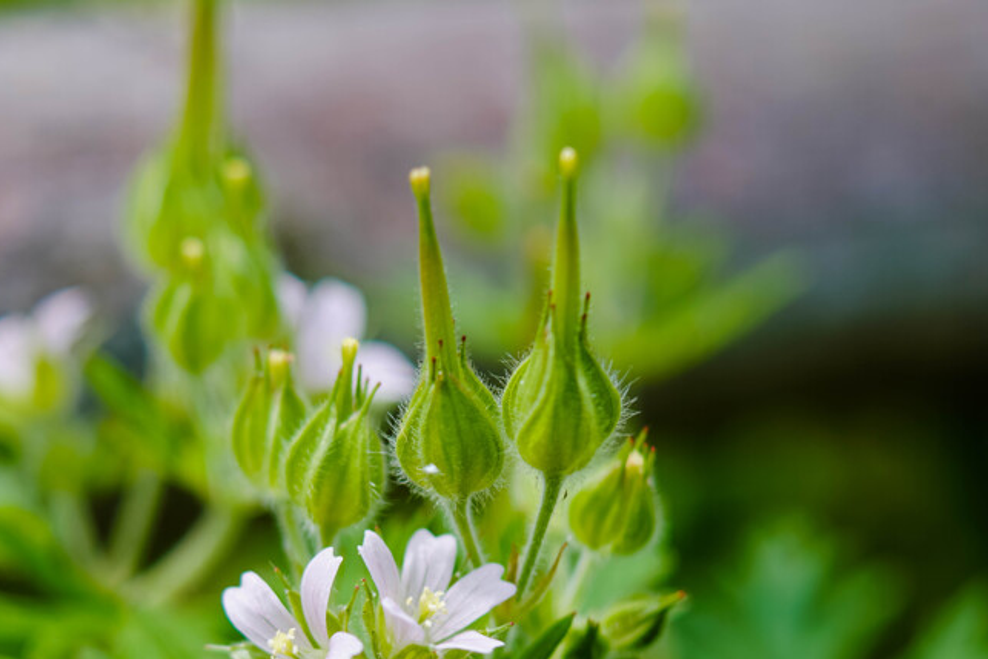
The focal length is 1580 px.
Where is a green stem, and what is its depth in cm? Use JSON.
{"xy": [540, 527], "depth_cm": 8.6}
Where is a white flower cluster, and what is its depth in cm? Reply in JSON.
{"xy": [337, 652], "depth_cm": 7.8}
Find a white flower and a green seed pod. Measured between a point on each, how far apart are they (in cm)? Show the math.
White flower: at (280, 647), depth ≈ 8.3 cm
Green seed pod: at (444, 389), depth ≈ 8.2 cm
Offset across the image ≈ 1.6 cm
Depth offset = 8.3 - 8.2 = 0.1 cm
Total distance = sqrt(offset across the image^2 + depth offset^2) = sqrt(1.6^2 + 0.1^2) = 1.6 cm
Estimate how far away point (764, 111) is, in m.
0.176
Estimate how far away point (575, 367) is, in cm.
8.3
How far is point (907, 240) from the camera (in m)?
0.174
